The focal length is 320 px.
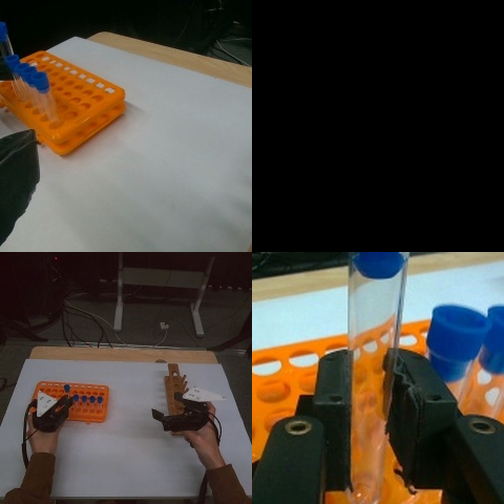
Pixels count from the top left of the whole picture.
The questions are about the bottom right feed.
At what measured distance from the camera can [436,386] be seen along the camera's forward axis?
0.267 feet

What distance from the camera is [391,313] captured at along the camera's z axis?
0.228 feet

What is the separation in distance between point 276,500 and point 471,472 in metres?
0.037

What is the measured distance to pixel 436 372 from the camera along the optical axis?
0.290 ft

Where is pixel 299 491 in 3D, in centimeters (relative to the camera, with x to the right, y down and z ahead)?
(-1.3, 1.9, 5.3)

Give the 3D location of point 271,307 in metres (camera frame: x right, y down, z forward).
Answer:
(-0.110, -0.073, 0.319)

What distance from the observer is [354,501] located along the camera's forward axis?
106 mm

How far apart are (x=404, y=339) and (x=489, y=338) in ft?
0.387

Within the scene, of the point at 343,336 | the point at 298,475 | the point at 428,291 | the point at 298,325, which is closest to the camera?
the point at 298,475

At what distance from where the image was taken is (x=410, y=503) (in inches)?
5.01

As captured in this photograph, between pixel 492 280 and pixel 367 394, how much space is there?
0.387 meters

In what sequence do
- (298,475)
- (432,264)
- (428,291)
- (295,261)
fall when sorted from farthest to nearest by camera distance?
(295,261) → (432,264) → (428,291) → (298,475)

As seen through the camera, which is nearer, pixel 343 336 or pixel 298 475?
pixel 298 475

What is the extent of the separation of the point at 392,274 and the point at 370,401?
31 millimetres

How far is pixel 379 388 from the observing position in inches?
3.11

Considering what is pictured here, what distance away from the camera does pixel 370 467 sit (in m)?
0.094

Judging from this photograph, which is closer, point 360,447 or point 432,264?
point 360,447

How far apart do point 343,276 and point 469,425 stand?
0.400 metres

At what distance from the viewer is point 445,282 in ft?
1.317

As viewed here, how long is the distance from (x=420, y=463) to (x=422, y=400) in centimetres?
1.7

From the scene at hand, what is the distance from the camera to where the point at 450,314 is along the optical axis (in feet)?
0.314

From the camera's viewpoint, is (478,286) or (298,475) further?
(478,286)

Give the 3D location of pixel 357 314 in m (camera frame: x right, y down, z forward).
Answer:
(-0.005, -0.014, 0.070)
